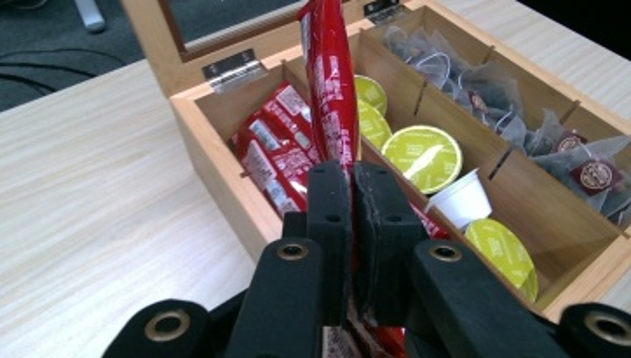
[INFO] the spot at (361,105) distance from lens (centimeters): 28.1
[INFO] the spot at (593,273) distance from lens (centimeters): 17.7
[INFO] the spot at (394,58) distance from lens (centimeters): 27.1
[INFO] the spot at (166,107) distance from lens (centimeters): 33.9
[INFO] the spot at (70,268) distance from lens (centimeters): 25.0
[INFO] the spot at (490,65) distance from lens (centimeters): 27.7
